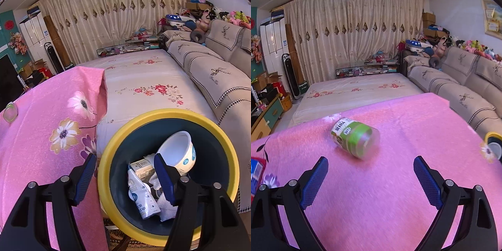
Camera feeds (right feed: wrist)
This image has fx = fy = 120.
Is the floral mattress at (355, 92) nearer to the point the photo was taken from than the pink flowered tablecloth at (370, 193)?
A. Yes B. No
B
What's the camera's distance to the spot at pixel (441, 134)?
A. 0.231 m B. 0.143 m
A
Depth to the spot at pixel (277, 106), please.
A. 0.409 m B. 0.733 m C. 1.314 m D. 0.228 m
C
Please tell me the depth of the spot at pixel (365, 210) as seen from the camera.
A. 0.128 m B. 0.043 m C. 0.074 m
A
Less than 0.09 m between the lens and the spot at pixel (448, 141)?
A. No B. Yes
A
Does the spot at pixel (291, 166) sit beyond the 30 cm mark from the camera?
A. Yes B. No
B
